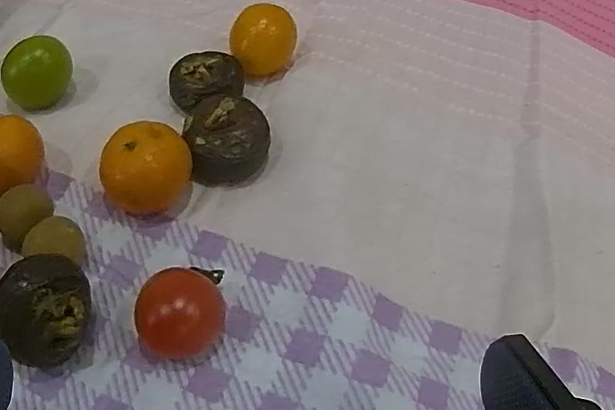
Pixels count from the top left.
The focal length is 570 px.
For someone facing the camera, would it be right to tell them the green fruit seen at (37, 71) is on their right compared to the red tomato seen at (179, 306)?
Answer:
yes
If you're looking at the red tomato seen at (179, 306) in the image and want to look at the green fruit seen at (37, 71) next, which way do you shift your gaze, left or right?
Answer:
left
